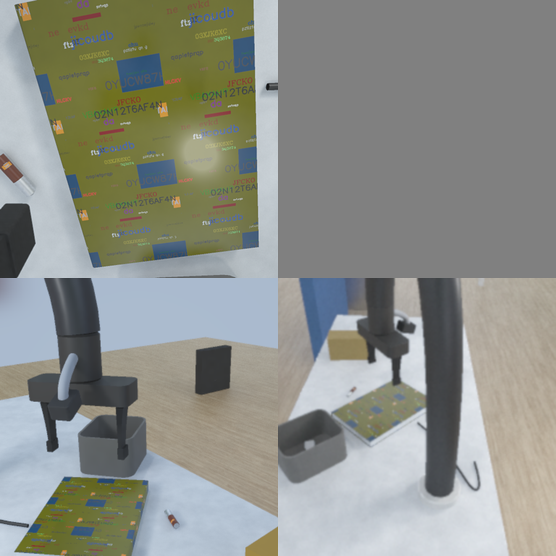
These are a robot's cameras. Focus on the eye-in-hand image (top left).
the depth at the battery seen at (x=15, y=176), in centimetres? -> 22.2
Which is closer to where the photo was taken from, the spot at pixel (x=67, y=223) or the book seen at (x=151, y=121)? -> book seen at (x=151, y=121)
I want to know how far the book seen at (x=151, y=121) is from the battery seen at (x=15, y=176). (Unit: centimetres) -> 13.0
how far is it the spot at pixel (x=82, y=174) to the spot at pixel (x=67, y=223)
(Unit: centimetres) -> 7.1
